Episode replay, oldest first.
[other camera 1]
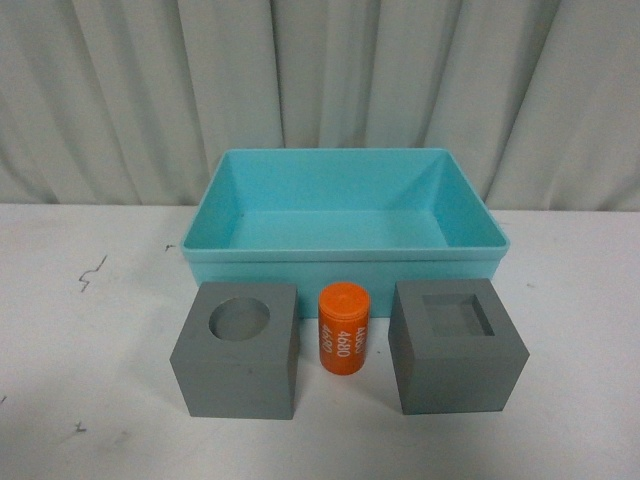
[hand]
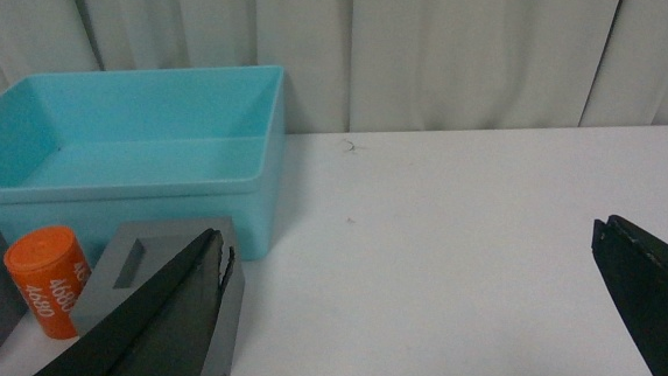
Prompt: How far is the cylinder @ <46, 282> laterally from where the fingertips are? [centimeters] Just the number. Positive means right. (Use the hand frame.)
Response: -23.3

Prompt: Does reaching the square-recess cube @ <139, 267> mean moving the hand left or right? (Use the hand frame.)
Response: left

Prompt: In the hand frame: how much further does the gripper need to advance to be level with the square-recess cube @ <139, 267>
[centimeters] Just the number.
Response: 17.1

